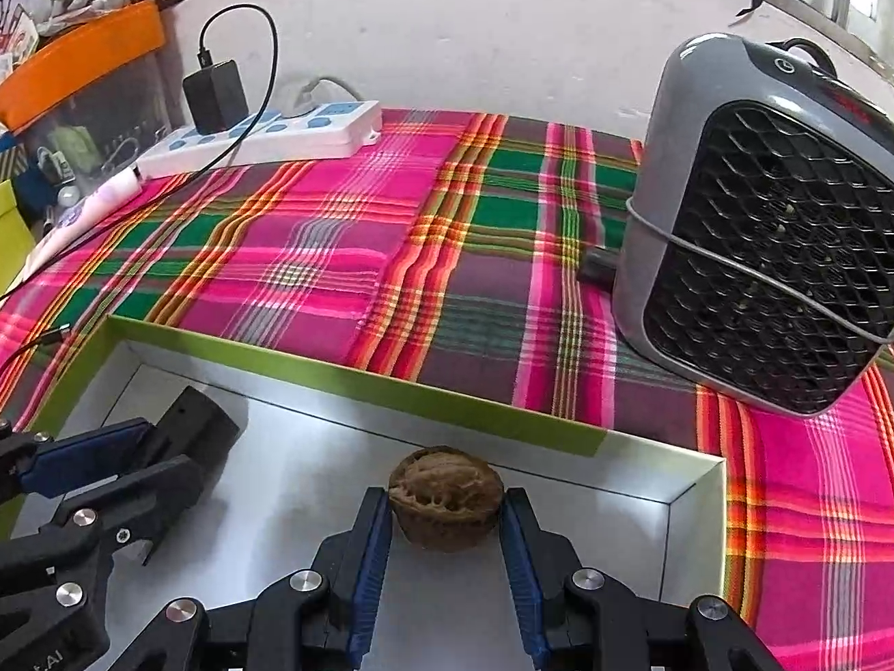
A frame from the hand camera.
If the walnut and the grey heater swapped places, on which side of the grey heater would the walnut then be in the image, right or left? right
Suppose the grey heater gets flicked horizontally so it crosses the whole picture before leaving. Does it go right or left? left
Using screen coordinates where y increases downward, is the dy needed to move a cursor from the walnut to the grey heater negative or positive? negative
